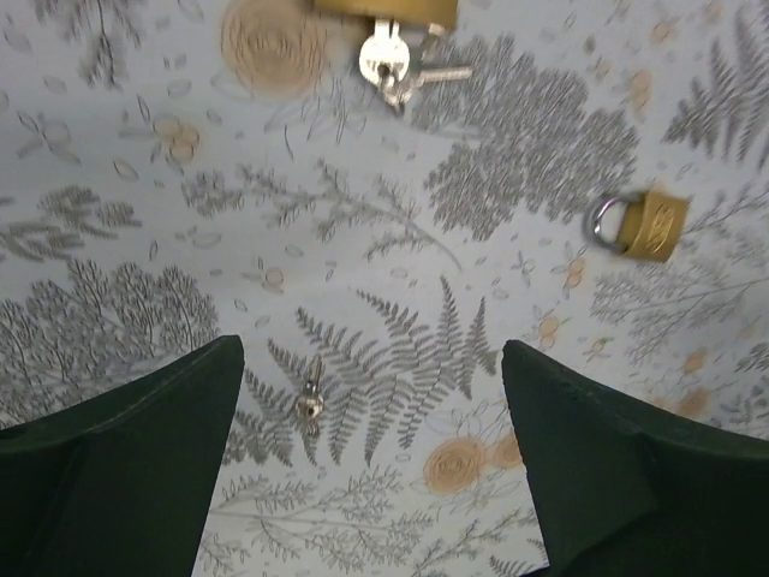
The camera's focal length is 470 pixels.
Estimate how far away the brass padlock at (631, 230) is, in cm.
24.6
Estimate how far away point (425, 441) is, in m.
0.265
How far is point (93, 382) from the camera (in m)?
0.197
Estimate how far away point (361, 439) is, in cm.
25.0
